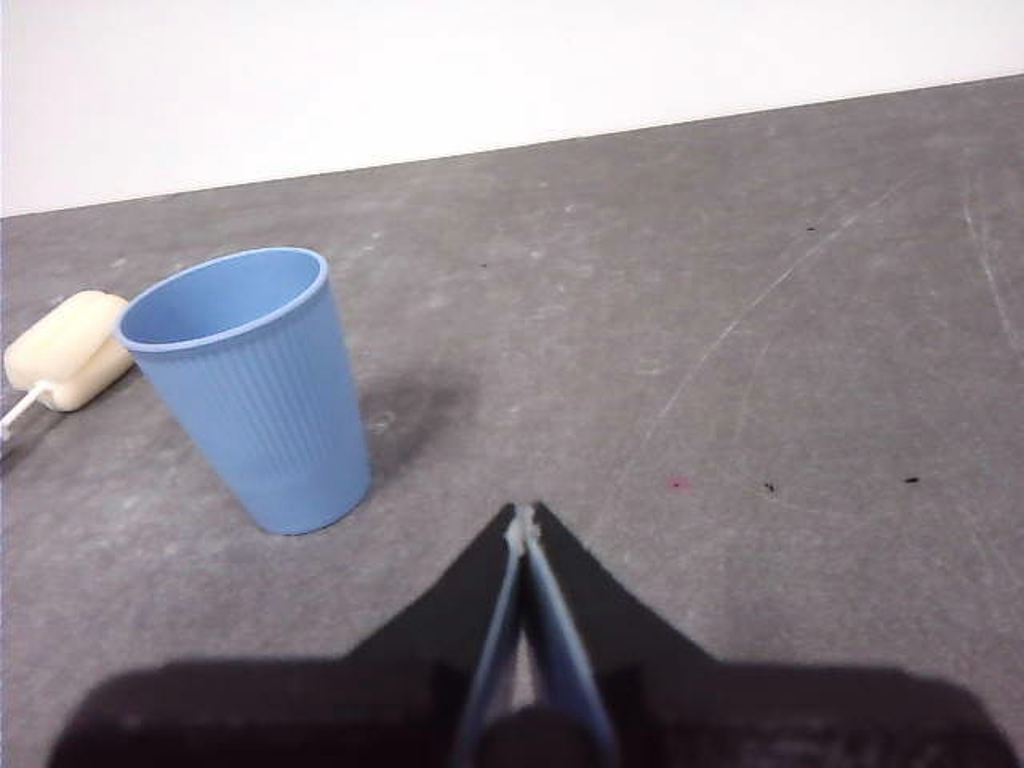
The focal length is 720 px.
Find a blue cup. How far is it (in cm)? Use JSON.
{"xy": [236, 340], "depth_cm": 25.4}
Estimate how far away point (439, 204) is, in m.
0.649
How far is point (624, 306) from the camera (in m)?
0.435
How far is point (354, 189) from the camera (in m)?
0.725
